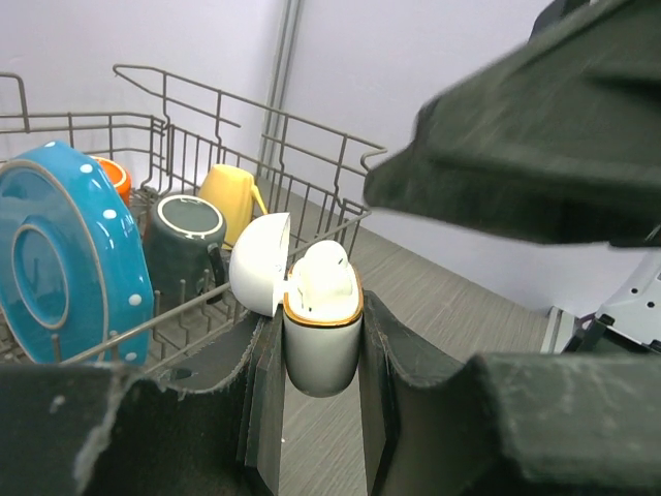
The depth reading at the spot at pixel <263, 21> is 32.3 in.
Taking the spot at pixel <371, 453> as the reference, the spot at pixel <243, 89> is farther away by 29.9 in.
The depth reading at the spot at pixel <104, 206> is 10.1 in.
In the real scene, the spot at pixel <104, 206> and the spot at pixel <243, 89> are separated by 26.6 in, point to point.
